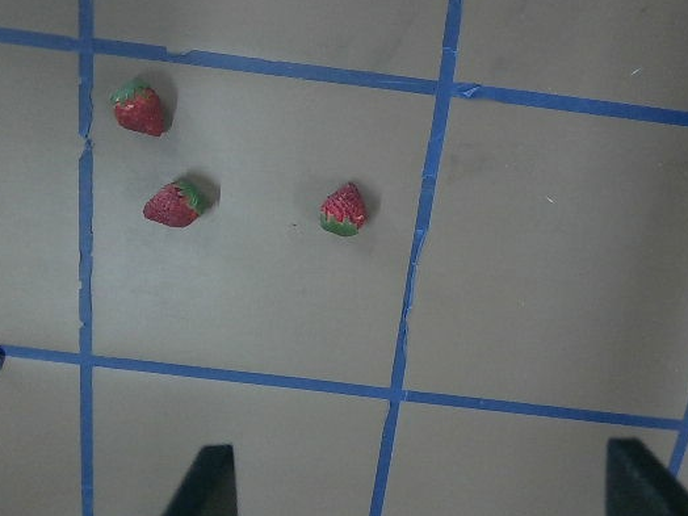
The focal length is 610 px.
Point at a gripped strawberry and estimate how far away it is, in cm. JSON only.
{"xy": [137, 103], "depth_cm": 39.0}
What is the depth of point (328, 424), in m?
0.485
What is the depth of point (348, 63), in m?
0.408
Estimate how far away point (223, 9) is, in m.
0.399
